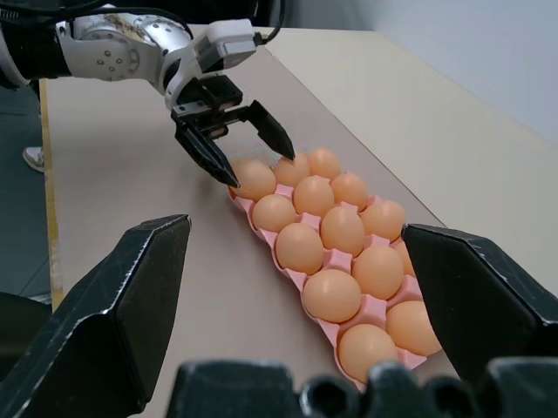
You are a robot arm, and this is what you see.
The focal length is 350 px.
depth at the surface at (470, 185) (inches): 17.9
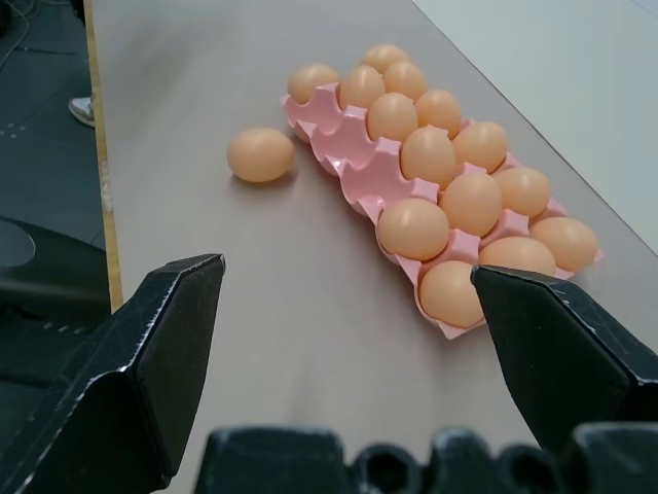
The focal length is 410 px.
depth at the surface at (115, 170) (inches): 12.1
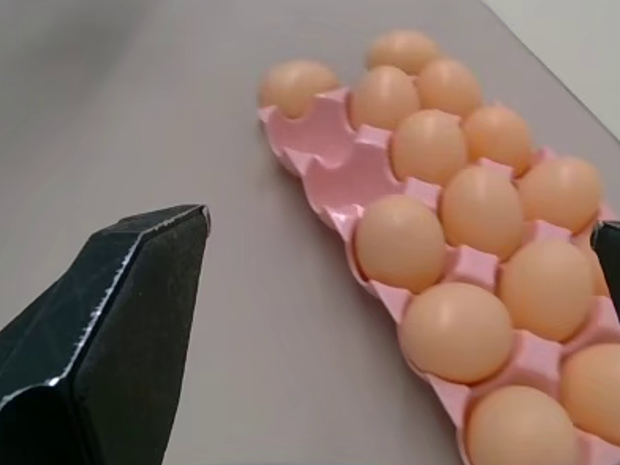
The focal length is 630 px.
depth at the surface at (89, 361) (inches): 2.4
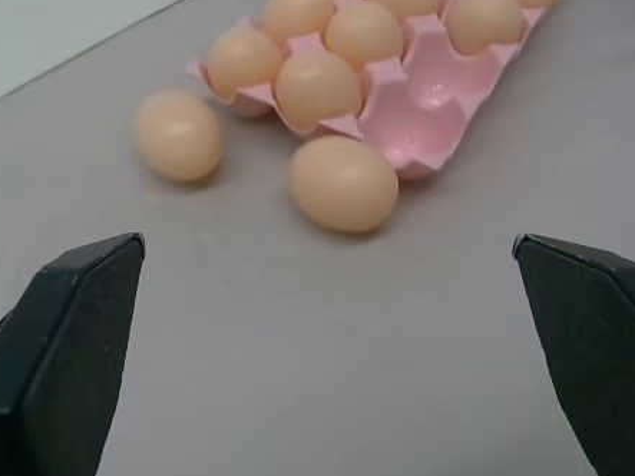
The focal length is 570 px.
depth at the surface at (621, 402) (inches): 3.0
